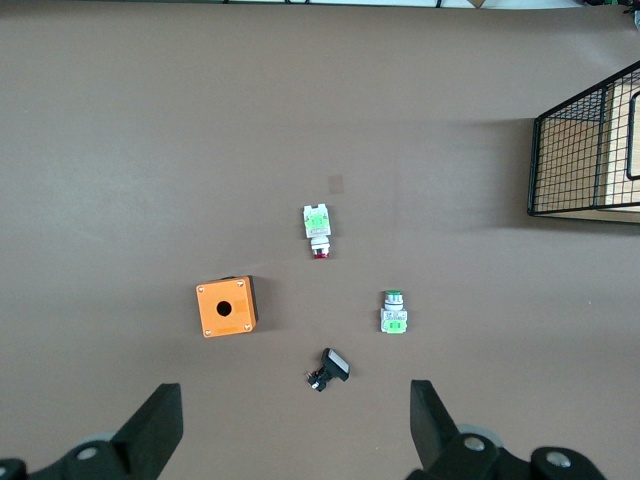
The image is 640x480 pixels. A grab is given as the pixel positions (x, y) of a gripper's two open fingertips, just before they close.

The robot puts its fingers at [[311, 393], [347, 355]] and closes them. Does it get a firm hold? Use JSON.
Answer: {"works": true}

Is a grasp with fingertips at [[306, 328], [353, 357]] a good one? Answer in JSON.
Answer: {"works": false, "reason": "misses"}

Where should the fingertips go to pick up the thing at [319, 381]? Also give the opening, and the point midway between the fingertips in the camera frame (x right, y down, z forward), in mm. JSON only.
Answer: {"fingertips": [[309, 357], [356, 381]], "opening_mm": 84, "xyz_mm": [16, 199, 615]}

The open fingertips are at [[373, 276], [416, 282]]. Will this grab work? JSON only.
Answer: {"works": false, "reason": "misses"}

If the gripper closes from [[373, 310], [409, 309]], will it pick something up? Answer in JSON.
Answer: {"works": true}

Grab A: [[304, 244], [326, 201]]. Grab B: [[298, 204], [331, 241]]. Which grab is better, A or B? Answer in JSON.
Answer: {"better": "A", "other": "slips"}

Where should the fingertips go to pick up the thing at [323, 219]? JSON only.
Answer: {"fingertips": [[300, 234], [335, 229]]}

